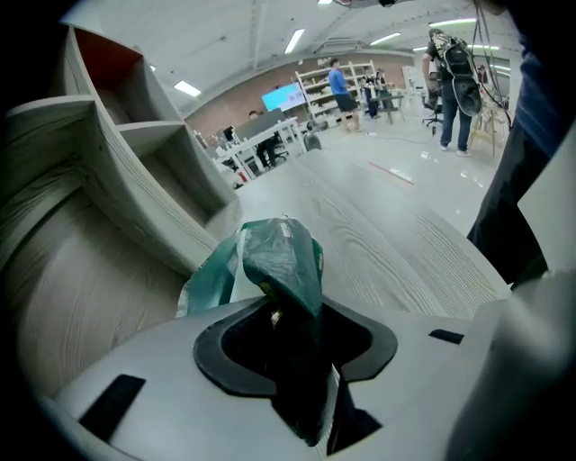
Estimate the distance between the camera and the spot at (360, 112).
=> Maybe 3492 millimeters.
Estimate the distance between the camera and the spot at (364, 234).
=> Maybe 164 millimeters.
Estimate the distance between the camera and the spot at (358, 214).
=> Maybe 190 millimeters.
Estimate the distance between the camera and the spot at (229, 225).
=> Maybe 330 millimeters.
Estimate the distance between the camera and the spot at (335, 262).
=> Maybe 157 millimeters.
Estimate the distance between the camera and the spot at (390, 212).
=> Maybe 170 millimeters.
At what distance from the camera does the spot at (244, 116) appear?
=> Looks like 3434 millimeters.
